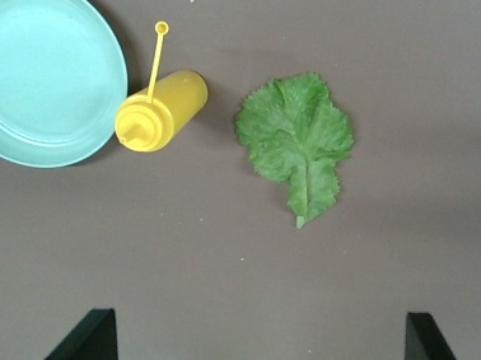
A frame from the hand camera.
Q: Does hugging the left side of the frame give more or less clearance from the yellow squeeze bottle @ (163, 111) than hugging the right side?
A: Less
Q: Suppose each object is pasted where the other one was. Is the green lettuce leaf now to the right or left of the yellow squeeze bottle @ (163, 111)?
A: Left
